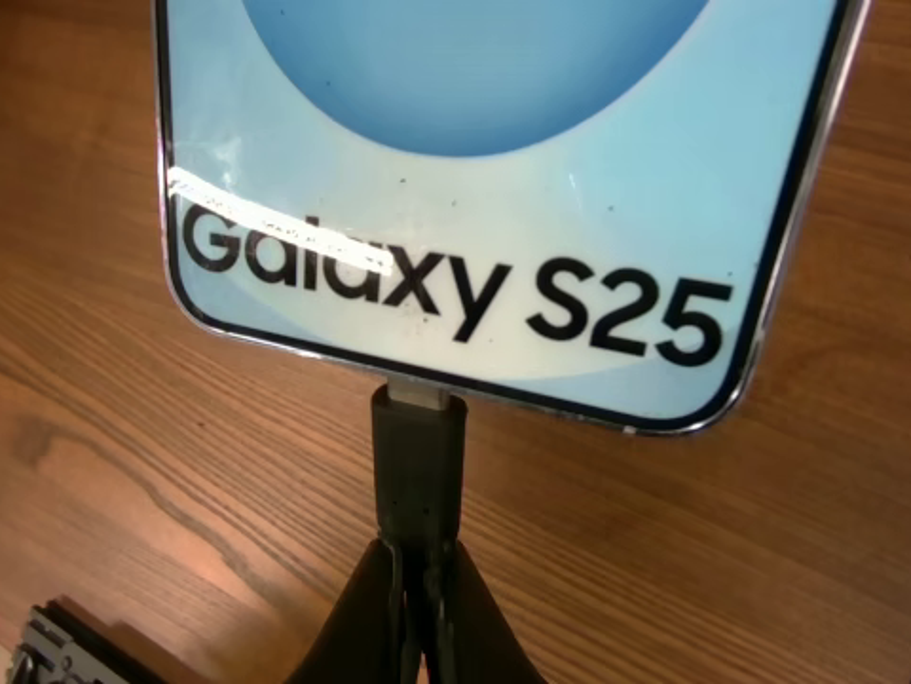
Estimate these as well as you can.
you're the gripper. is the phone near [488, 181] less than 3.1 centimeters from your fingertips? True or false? False.
